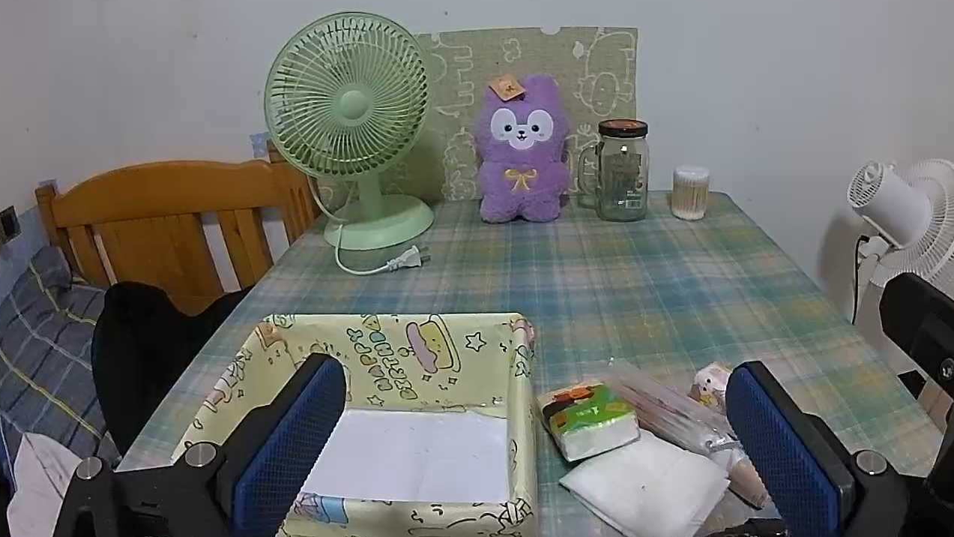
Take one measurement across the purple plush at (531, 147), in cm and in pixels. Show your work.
Actual span ≈ 12.5 cm
Endpoints: (477, 149), (563, 147)
Span in pixels = √((563 - 477)² + (149 - 147)²) = 86 px
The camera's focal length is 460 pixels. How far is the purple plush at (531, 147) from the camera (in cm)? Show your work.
Distance = focal length · actual span / span in pixels = 460 · 12.5 / 86 = 66.9 cm
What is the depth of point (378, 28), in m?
0.494
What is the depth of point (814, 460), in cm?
6.5
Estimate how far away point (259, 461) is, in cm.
6.5
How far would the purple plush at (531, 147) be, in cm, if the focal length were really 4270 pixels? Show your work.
Distance = focal length · actual span / span in pixels = 4270 · 12.5 / 86 = 620.6 cm
